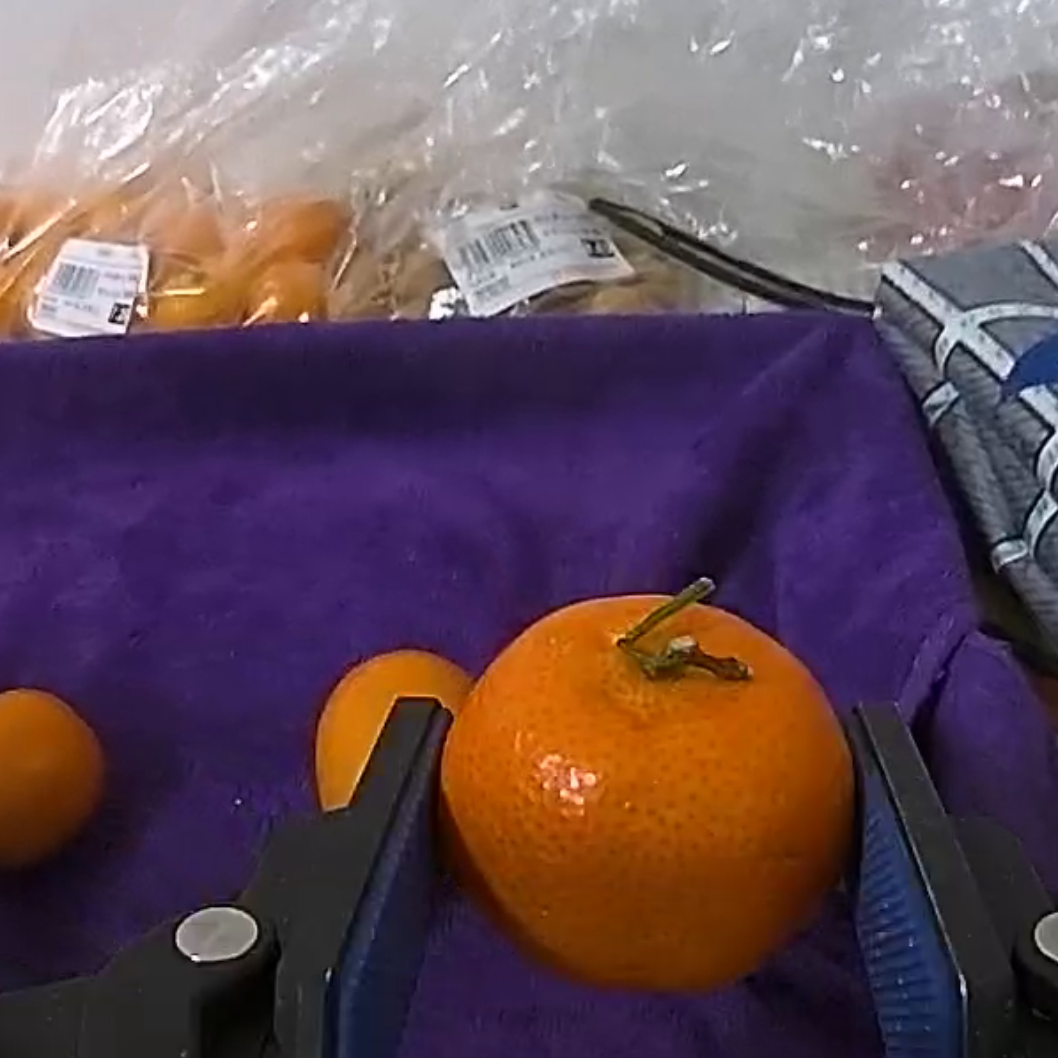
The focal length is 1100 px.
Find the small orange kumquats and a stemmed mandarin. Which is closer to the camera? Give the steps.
Small orange kumquats: at (16, 775), depth ≈ 16.8 cm
Stemmed mandarin: at (649, 784), depth ≈ 9.3 cm
Depths: 9.3 < 16.8
Closer to the camera: stemmed mandarin
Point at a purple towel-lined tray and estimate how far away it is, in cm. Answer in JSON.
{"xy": [202, 488], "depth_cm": 28.0}
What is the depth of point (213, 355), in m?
0.286
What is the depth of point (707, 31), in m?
0.363
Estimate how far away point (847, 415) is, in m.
0.250
